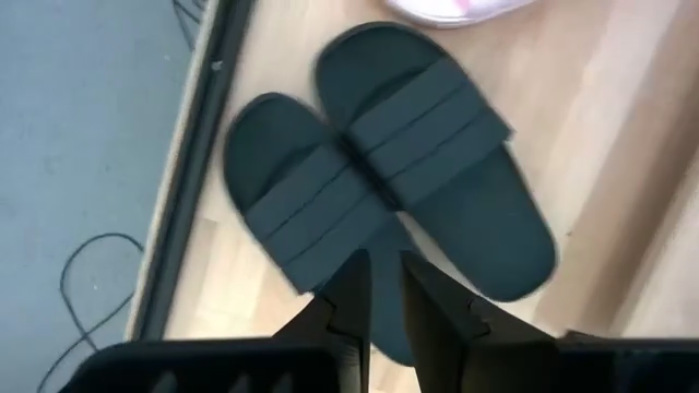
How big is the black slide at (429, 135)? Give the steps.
True span ≈ 23.3 cm
Edges: (345, 34), (547, 277)
Span in pixels = √((547 − 345)² + (277 − 34)²) = 316 px
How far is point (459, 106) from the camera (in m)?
0.219
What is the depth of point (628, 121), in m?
0.282
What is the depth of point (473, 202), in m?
0.262
